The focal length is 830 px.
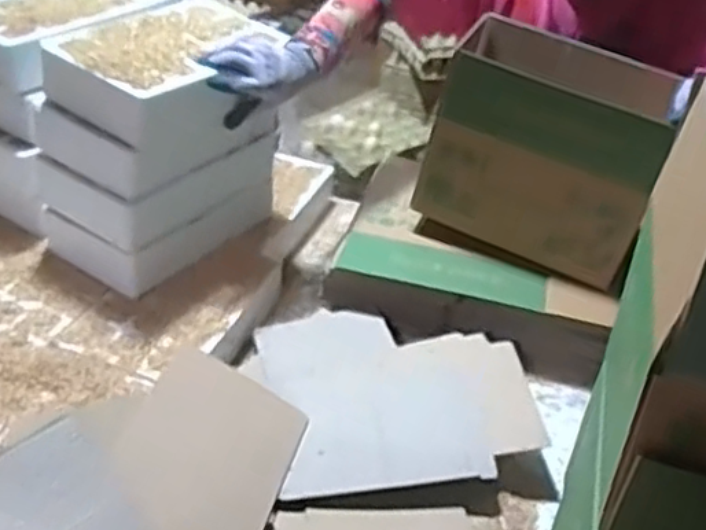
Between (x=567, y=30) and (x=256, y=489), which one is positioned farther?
(x=567, y=30)

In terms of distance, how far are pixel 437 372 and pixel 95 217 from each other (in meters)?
0.488

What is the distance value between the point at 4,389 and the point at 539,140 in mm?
745

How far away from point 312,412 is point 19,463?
350 mm

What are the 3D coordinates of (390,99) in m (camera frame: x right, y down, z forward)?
(0.104, -0.455, 2.282)

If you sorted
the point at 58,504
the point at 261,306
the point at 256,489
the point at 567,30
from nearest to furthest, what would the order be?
the point at 58,504 → the point at 256,489 → the point at 261,306 → the point at 567,30

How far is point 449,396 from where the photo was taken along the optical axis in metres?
1.038

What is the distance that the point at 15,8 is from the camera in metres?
1.139

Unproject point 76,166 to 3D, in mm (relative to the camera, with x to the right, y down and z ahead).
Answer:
(-358, -127, 1065)

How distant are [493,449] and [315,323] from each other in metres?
0.321

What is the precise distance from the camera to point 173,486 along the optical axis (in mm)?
841

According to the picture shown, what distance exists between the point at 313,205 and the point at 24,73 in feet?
1.773

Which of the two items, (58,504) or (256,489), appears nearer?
(58,504)

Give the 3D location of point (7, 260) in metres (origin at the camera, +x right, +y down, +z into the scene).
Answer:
(-0.479, -0.007, 1.142)

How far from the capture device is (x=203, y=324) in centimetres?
106.2

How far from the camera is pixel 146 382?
97.9 centimetres

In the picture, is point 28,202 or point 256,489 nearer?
point 256,489

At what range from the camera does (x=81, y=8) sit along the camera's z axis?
116.1cm

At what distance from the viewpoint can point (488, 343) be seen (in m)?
1.098

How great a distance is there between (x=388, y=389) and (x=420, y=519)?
0.192 m

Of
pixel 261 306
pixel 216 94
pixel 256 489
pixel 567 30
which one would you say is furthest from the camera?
pixel 567 30

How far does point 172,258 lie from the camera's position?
3.707ft

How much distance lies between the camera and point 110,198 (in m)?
1.052
